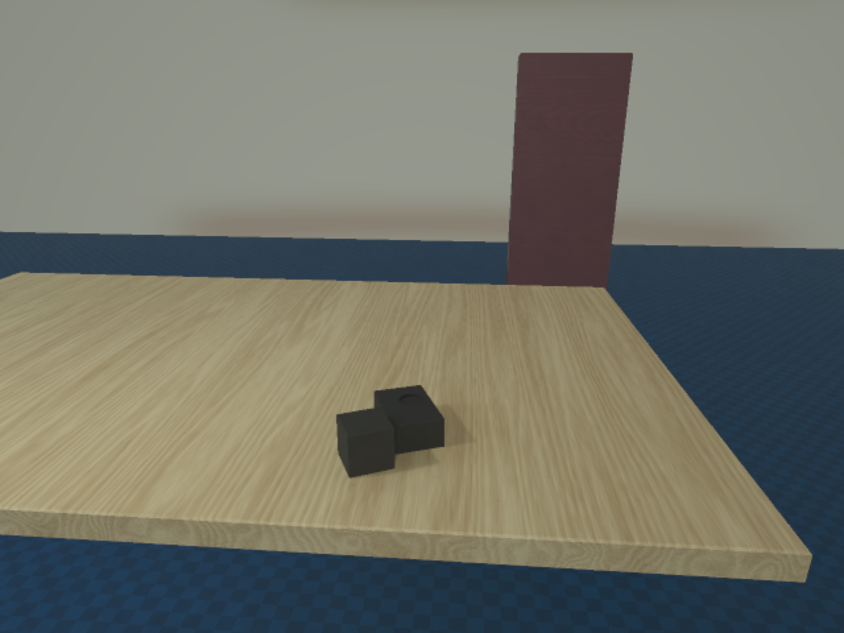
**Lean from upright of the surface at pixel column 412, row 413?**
89 deg

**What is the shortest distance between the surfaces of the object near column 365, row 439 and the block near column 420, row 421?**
5 mm

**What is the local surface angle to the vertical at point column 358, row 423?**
90 deg

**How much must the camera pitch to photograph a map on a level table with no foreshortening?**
71 deg

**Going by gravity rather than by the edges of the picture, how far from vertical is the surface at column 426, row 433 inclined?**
0 deg

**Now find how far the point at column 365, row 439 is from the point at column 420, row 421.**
66 mm

